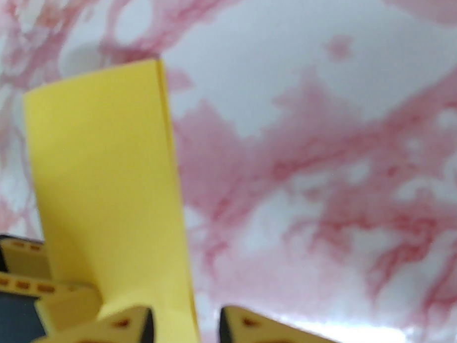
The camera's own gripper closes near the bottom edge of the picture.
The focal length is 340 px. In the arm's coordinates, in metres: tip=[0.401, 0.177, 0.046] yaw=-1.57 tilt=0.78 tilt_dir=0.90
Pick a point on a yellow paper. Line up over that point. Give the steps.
Yellow paper: at (99, 130)
Spot straight below the gripper: (262, 281)
Error right in the image ≈ -0.078 m
Error up in the image ≈ 0.063 m
Image right, in the arm's axes = (cos(yaw), sin(yaw)) = (cos(-1.57), sin(-1.57)) = (0.001, -1.000)
Image up, in the arm's axes = (-sin(yaw), cos(yaw)) = (1.000, 0.001)
Move = error right × image right + error up × image up = -0.078 × (0.001, -1.000) + 0.063 × (1.000, 0.001) = (0.063, 0.078) m
Goal = tip + move = (0.401, 0.177) + (0.063, 0.078) = (0.464, 0.255) m
Distance to move = √(0.063² + 0.078²) = 0.100 m
Already lined up (within 0.02 m)? 0.100 ≥ 0.02, so no
